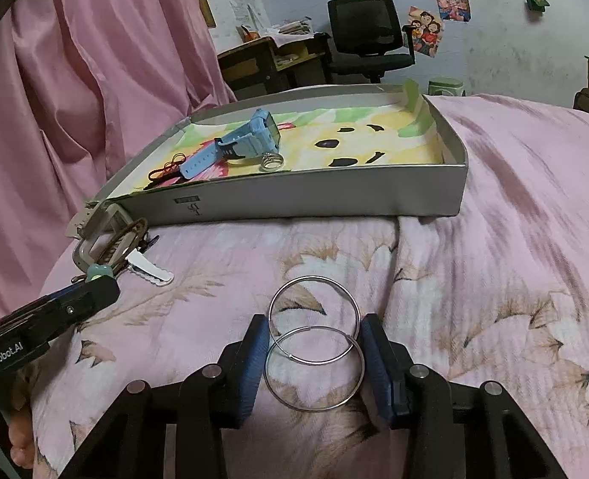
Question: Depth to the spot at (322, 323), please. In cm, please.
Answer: Approx. 11.1cm.

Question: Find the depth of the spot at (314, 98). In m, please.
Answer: Approx. 0.330m.

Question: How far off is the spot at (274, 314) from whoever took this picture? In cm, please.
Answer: Approx. 11.9cm.

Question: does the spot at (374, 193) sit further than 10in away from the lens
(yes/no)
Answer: No.

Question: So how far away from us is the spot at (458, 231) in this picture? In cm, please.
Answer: Approx. 12.4cm.

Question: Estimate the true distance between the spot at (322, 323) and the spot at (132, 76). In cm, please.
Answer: Approx. 92.1cm.

